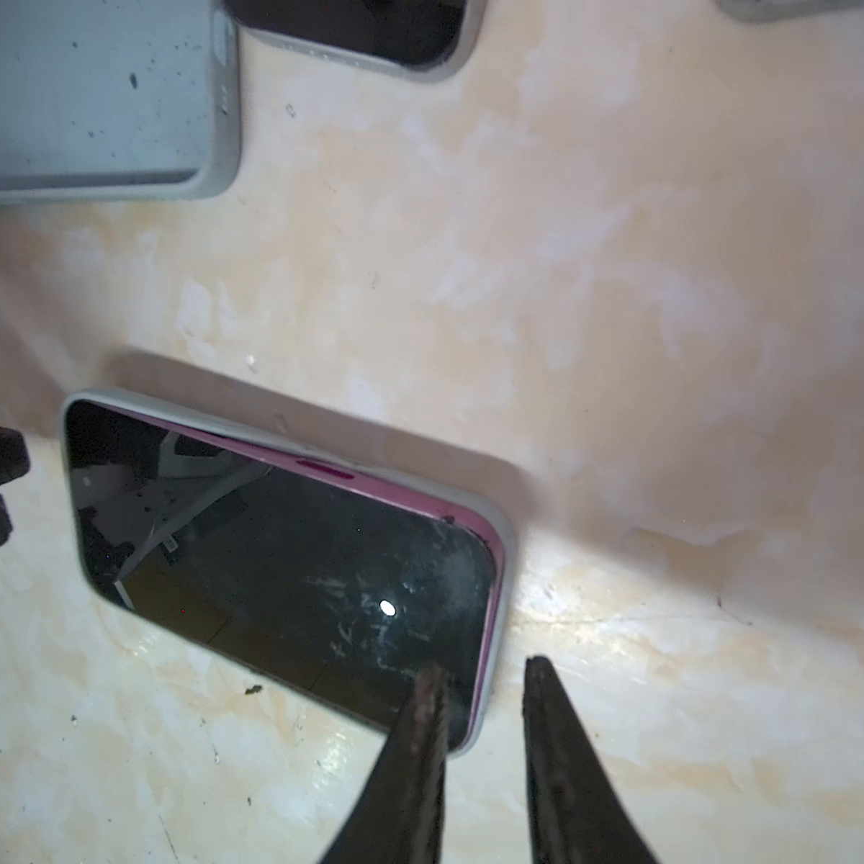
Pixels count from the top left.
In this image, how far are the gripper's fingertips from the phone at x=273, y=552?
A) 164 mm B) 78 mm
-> B
